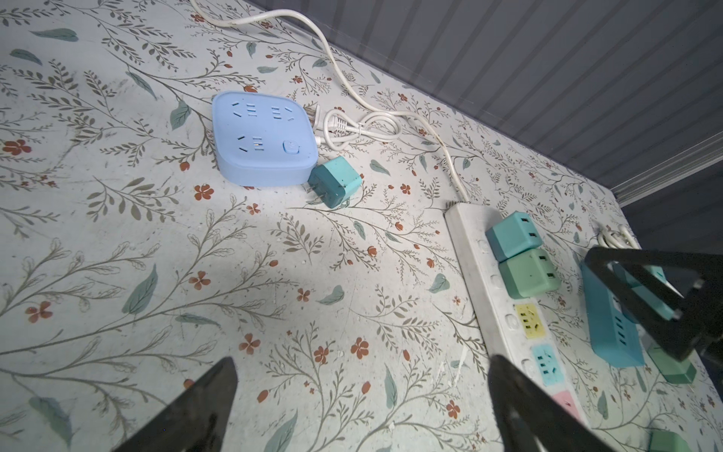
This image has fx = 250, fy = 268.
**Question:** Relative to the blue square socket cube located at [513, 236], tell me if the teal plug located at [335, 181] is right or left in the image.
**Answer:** left

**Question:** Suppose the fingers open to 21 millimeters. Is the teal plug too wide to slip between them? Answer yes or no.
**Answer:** Yes

